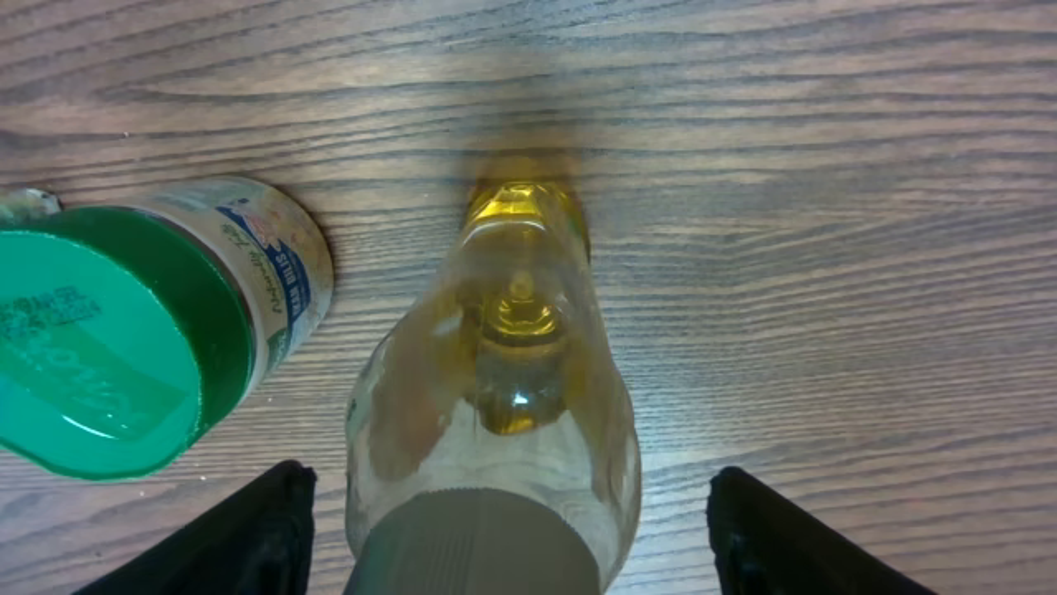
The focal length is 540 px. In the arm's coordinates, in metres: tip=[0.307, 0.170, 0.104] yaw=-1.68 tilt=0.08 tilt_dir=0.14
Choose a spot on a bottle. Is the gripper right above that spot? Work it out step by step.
Bottle: pixel (497, 471)
Going straight down, the gripper lands at: (531, 285)
Gap right in the picture ≈ -0.002 m
Gap up in the picture ≈ 0.022 m (measured parallel to the ground, though from here the point appears below the landing spot)
Picture right, in the arm's axes = (cos(yaw), sin(yaw)) = (cos(-1.68), sin(-1.68)) = (-0.109, -0.994)
Picture up, in the arm's axes = (-sin(yaw), cos(yaw)) = (0.994, -0.109)
Move = gap right × picture right + gap up × picture up = -0.002 × (-0.109, -0.994) + 0.022 × (0.994, -0.109) = (0.022, 0.000) m
Target = tip + move = (0.307, 0.170) + (0.022, 0.000) = (0.329, 0.170) m
Distance to move = √(0.022² + 0.000²) = 0.022 m
Lined up (within 0.02 m)? 0.022 ≥ 0.02, so no
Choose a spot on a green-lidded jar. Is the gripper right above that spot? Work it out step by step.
Green-lidded jar: pixel (167, 288)
Going straight down, the gripper lands at: (531, 285)
Gap right in the picture ≈ -0.084 m
Gap up in the picture ≈ 0.023 m
Picture right, in the arm's axes = (cos(yaw), sin(yaw)) = (cos(-1.68), sin(-1.68)) = (-0.109, -0.994)
Picture up, in the arm's axes = (-sin(yaw), cos(yaw)) = (0.994, -0.109)
Move = gap right × picture right + gap up × picture up = -0.084 × (-0.109, -0.994) + 0.023 × (0.994, -0.109) = (0.032, 0.081) m
Target = tip + move = (0.307, 0.170) + (0.032, 0.081) = (0.339, 0.251) m
Distance to move = √(0.032² + 0.081²) = 0.087 m
Lined up (within 0.02 m)? 0.087 ≥ 0.02, so no
